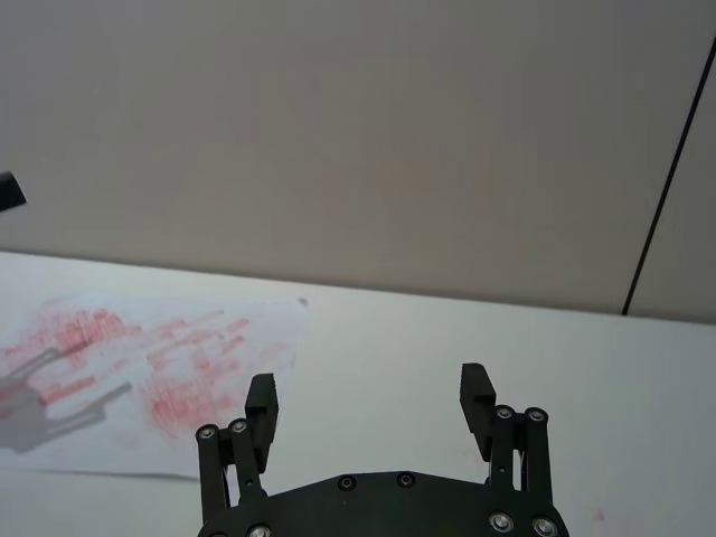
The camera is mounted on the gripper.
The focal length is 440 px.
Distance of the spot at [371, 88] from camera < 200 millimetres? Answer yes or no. No
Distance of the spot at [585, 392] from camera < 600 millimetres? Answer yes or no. Yes
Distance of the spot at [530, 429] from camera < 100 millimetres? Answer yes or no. No
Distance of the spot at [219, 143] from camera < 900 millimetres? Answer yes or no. Yes
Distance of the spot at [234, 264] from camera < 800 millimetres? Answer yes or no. Yes
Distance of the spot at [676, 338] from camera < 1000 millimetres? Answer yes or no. Yes
